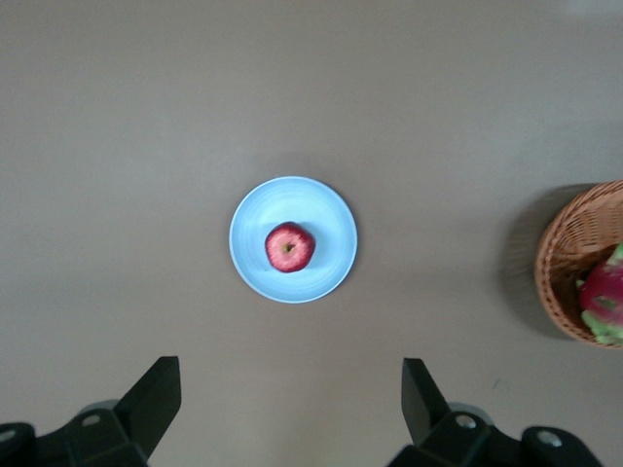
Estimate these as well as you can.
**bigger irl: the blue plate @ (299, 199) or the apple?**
blue plate

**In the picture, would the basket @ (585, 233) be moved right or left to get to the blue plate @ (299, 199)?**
left

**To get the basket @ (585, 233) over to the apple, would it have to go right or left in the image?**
left

